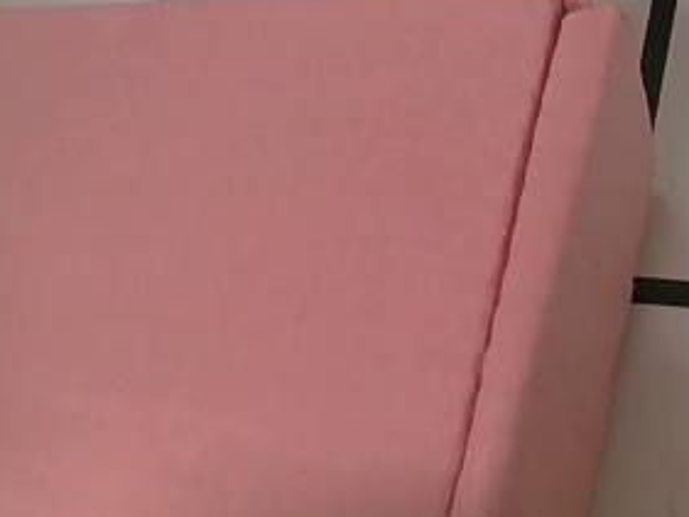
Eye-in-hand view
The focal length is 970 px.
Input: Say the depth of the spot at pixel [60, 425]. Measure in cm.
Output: 12.3 centimeters
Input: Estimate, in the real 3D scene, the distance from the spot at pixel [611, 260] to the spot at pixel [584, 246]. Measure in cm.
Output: 1.2 centimeters
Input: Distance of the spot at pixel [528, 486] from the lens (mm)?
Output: 104 millimeters
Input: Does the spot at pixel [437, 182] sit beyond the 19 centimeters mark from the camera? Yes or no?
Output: no
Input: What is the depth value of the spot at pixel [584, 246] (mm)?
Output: 113 millimeters
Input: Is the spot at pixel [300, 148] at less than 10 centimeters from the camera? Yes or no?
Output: no
